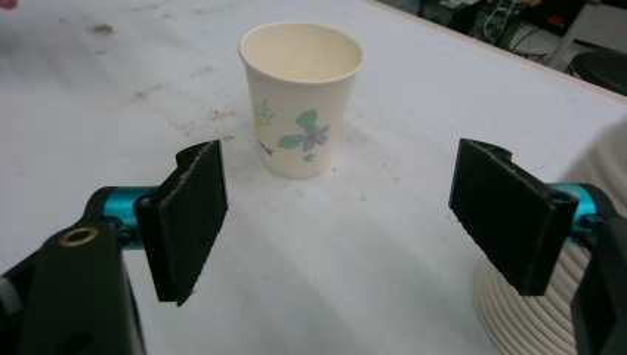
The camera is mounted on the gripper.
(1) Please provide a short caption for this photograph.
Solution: An open gripper faces a flower-patterned cup on a white tabletop.
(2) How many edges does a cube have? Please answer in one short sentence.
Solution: A cube has twelve edges.
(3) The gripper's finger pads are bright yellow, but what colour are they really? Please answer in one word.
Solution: Black
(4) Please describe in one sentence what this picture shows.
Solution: A paper cup with a floral design stands on a white, slightly marked table between the black fingers of a gripper, with a ridged, pale object at the right edge.
(5) What distance separates the single cup at pixel (300,95) from the camera? No need to be exact.
Solution: Roughly 17 cm
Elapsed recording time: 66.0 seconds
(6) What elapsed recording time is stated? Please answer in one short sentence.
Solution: The stated elapsed recording time is 66.0 seconds.
(7) Is the distance from the camera to pixel (432,150) smaller than the distance from the camera to pixel (410,213)?
Solution: No
